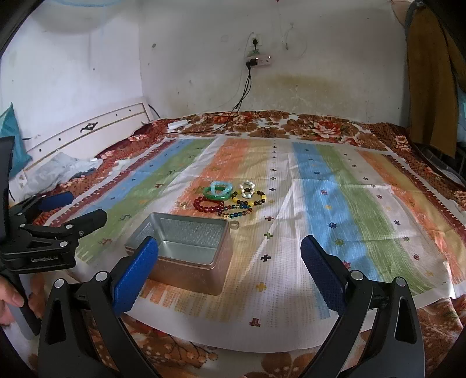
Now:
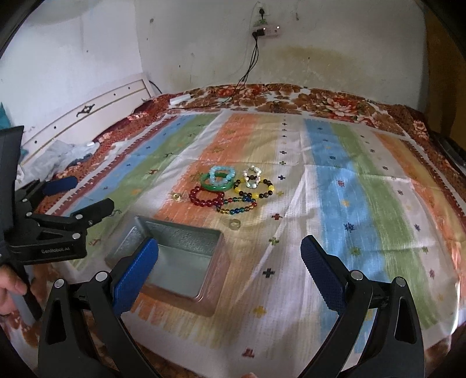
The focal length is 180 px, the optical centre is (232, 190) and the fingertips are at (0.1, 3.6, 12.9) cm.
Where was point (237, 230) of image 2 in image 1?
[237, 229]
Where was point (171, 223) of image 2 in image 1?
[184, 218]
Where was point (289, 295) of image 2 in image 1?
[285, 274]
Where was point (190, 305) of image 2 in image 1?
[200, 287]
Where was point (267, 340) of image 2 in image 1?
[270, 310]
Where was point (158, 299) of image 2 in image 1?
[169, 284]
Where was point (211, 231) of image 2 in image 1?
[218, 222]
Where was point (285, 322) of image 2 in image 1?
[284, 296]
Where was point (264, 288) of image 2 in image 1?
[263, 269]
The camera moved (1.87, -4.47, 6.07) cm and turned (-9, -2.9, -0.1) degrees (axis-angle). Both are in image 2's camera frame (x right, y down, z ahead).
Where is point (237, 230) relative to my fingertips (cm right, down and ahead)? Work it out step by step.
Match in image 1: (237, 229)
Lens distortion: small
With the camera's turn undone = (237, 229) rotated by (9, 2.9, 0.1) degrees = (246, 200)
Parallax in y = 200 − 230 = -30 px
Pixels from centre = 200 − 190 = 10 px
Depth = (focal length × move down − pixels from centre × move ahead) / parallax = (180 × (-4.47) − 10 × 6.07) / (-30) = (-804.6 − 60.7) / (-30) = -865.3 / (-30) = 28.8 cm
Right of the camera ≈ 0.9 cm
Down from the camera ≈ 6.7 cm
Offset = (right, down, depth) − fingertips = (0.9, 6.7, 28.8) − (0.1, 3.6, 12.9) = (0.8, 3.1, 15.9) cm
Between the fingers? no
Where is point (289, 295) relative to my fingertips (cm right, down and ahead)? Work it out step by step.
Match in image 1: (285, 274)
Lens distortion: too large to triangulate
Estimated depth ≈ 18.8 cm
Right of the camera ≈ 7.2 cm
Down from the camera ≈ 13.2 cm
Offset = (right, down, depth) − fingertips = (7.2, 13.2, 18.8) − (0.1, 3.6, 12.9) = (7.1, 9.6, 5.9) cm
Between the fingers? no
